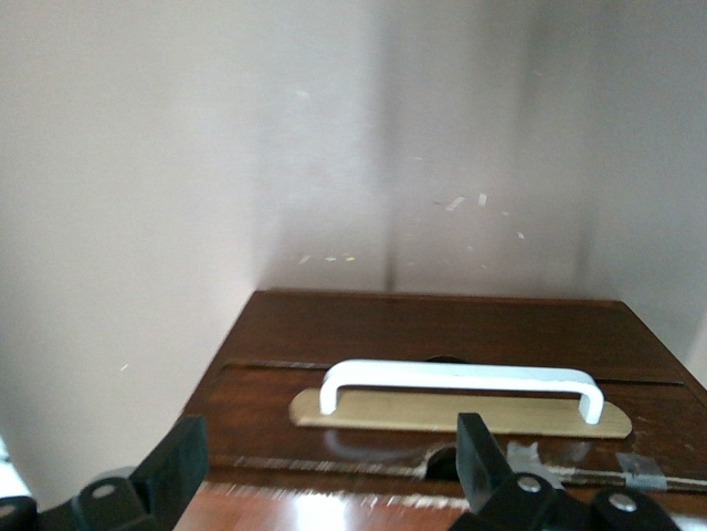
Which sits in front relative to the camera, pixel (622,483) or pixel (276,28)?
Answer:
Between pixel (622,483) and pixel (276,28), the lens is nearest to pixel (622,483).
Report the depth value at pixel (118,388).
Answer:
The distance between the lens and pixel (118,388) is 48.3 cm.
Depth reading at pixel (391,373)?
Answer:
The camera sees pixel (391,373) at a depth of 24.3 cm.
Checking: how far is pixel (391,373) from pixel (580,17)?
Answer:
The vector from pixel (391,373) to pixel (580,17) has a length of 27.7 cm.
